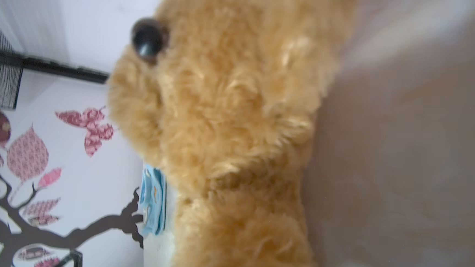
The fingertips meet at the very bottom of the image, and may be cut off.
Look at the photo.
In the pointing direction, the distance still to close between the jaws and the teddy bear is 2.2 cm.
Measured from the fingertips, the eye is 11.0 cm away.
In the camera picture, the jaws need to travel toward the teddy bear by going up.
